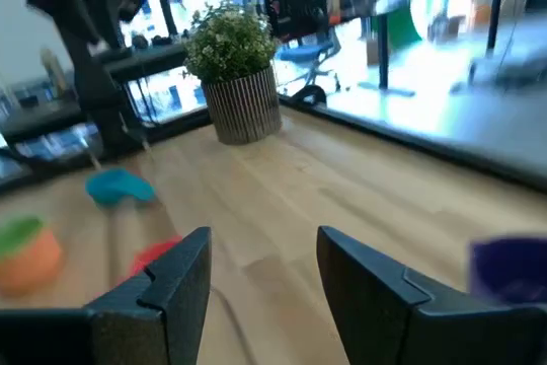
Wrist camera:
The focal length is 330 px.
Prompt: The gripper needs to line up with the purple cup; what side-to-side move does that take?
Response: right 18 centimeters

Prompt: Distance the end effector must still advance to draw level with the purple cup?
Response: 9 centimeters

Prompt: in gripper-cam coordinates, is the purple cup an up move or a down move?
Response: down

